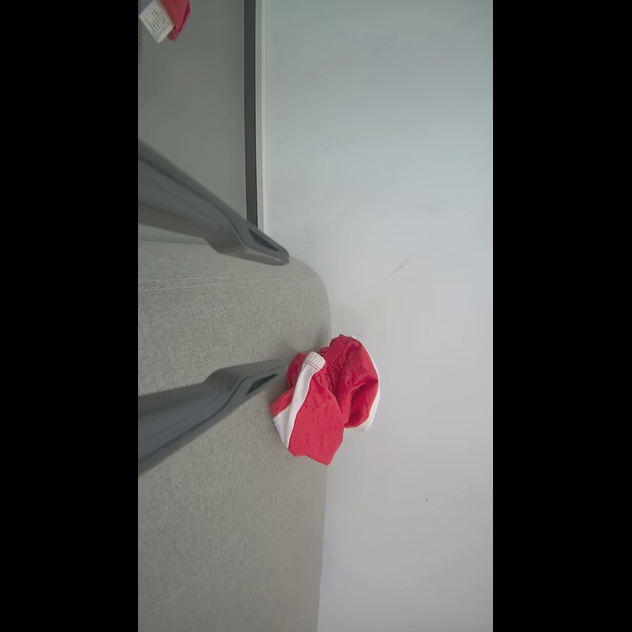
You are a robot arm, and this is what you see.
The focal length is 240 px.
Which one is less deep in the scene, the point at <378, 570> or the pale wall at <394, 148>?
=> pale wall at <394, 148>
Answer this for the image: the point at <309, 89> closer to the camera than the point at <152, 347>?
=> No.
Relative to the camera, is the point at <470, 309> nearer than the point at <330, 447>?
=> No.
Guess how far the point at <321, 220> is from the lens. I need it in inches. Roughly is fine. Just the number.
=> 23
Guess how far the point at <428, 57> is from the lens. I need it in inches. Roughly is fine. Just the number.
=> 16
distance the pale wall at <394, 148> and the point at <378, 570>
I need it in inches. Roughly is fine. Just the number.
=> 42
